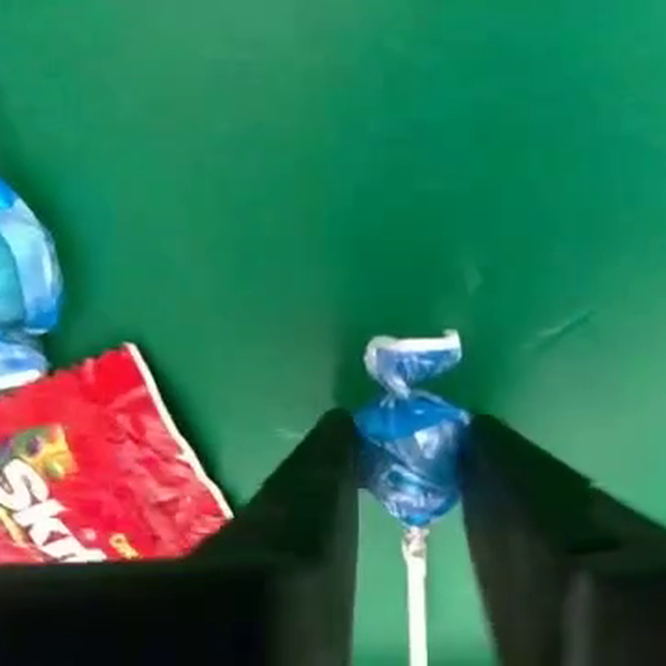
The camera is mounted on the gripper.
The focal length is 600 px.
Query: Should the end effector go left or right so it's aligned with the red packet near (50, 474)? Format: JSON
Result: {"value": "left"}
